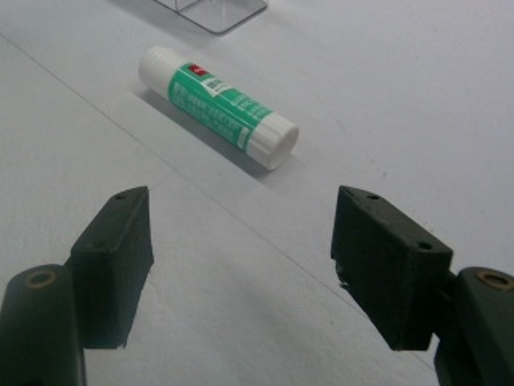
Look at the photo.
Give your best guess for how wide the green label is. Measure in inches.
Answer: Probably around 0.9 inches.
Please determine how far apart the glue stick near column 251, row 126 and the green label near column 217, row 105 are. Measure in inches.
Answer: Roughly 0.9 inches in a straight line.
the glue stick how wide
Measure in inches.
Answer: Probably around 0.9 inches.
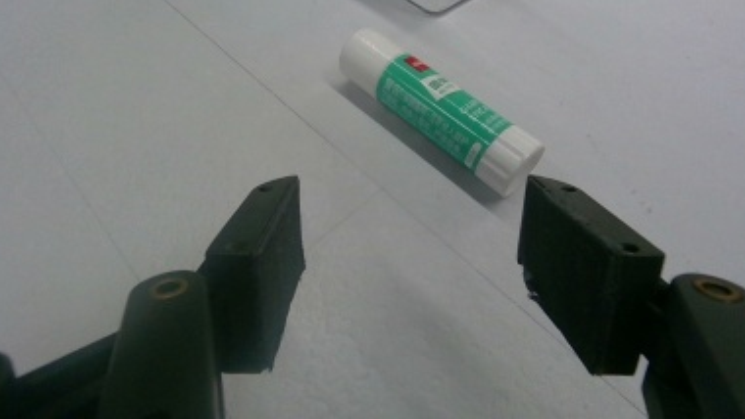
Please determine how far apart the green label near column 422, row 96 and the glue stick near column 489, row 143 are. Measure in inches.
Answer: Roughly 1.3 inches in a straight line.
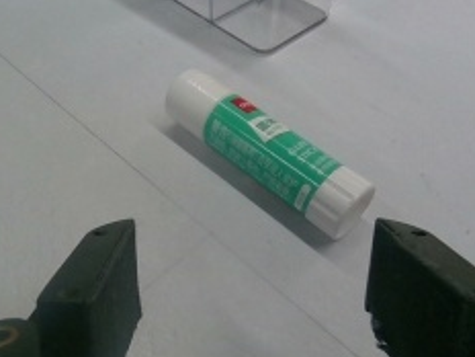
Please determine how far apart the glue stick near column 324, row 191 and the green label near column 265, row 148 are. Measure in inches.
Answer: Roughly 1.2 inches in a straight line.
